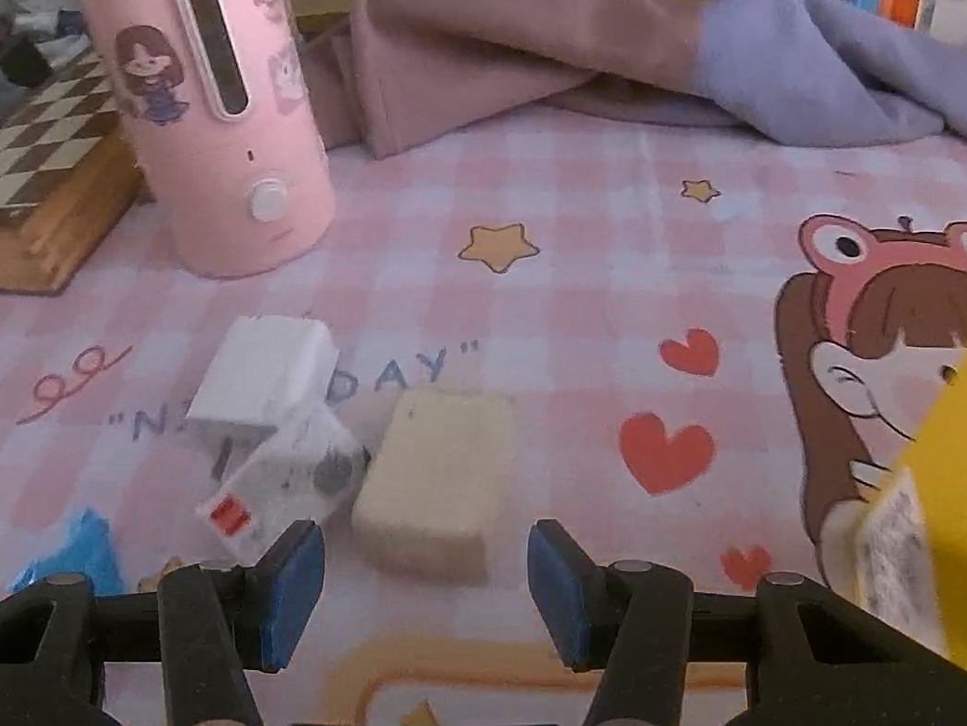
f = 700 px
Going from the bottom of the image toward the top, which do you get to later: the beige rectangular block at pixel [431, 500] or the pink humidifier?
the pink humidifier

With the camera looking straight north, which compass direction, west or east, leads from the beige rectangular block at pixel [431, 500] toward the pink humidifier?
west

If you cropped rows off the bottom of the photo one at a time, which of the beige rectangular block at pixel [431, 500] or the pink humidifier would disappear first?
the beige rectangular block

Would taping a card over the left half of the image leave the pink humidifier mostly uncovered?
no

